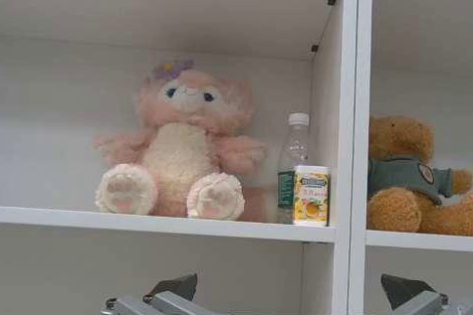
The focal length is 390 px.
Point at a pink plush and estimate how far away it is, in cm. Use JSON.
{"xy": [174, 169], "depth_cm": 54.5}
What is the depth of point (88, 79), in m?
0.699
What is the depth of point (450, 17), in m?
0.575
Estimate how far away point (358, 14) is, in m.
0.500
